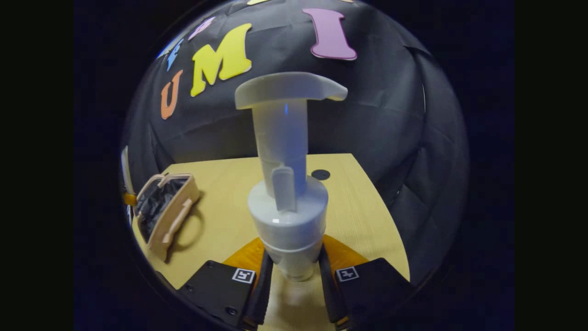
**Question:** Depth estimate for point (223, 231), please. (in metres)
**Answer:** About 0.29 m

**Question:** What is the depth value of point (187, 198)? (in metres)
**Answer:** About 0.35 m

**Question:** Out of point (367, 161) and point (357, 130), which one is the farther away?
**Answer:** Point (367, 161)

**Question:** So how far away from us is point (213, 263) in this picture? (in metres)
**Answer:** About 0.07 m

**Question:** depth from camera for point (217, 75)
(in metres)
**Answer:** About 0.44 m

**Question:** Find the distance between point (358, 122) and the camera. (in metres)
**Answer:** About 0.52 m

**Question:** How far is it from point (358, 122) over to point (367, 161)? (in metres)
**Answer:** About 0.21 m

